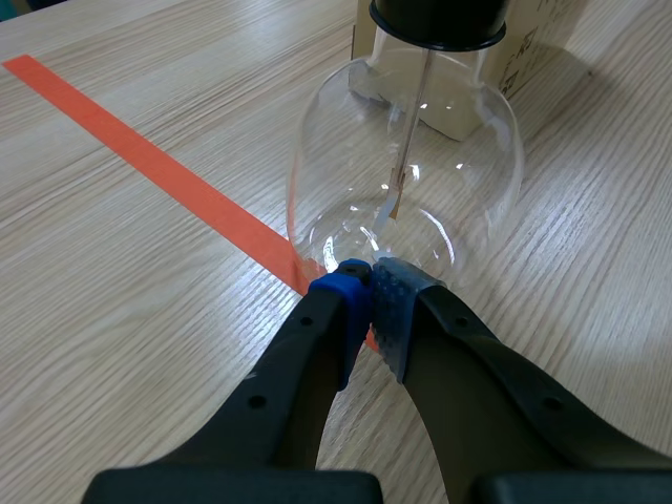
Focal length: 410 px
**I'd like to know the distance between pixel 295,133 and pixel 176,434.
A. 185 mm
B. 323 mm**
A

**I want to know how far pixel 284,142 is from the camera.
A. 378 mm
B. 258 mm**
B

**pixel 161,21 or pixel 160,217 nearer to camera
A. pixel 161,21
B. pixel 160,217**
B

